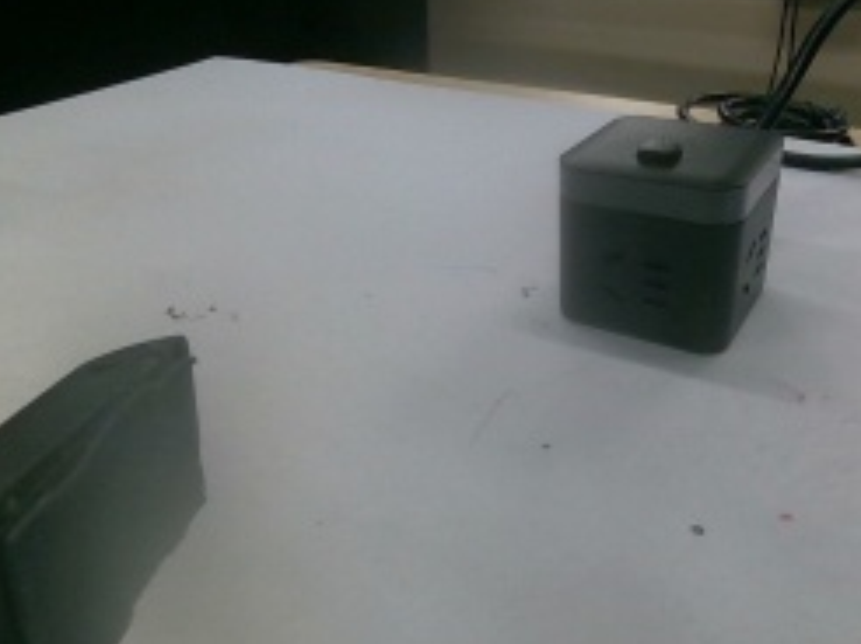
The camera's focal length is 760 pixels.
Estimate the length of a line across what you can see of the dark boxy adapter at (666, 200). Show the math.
Real span: about 7.3 cm
Edges: (651, 339), (675, 124)
Span in pixels = sqrt((675 - 651)^2 + (339 - 124)^2) = 216 px
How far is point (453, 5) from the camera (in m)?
1.737
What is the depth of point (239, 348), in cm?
25.8
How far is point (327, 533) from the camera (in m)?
0.182
